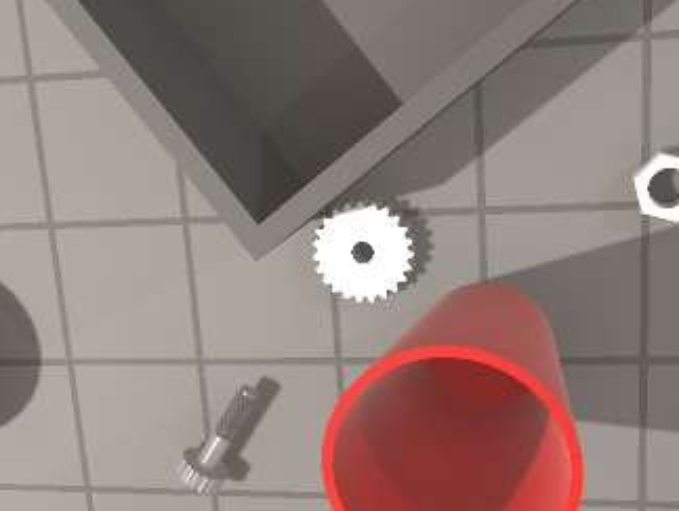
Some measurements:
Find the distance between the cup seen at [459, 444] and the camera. 0.358 m.
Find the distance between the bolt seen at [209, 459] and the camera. 0.404 m.
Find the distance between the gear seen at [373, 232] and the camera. 0.378 m.
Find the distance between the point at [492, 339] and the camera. 0.287 m.
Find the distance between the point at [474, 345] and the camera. 0.275 m.
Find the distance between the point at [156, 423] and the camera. 0.420 m.
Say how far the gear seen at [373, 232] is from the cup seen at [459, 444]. 0.077 m.
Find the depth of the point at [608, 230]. 0.371 m.
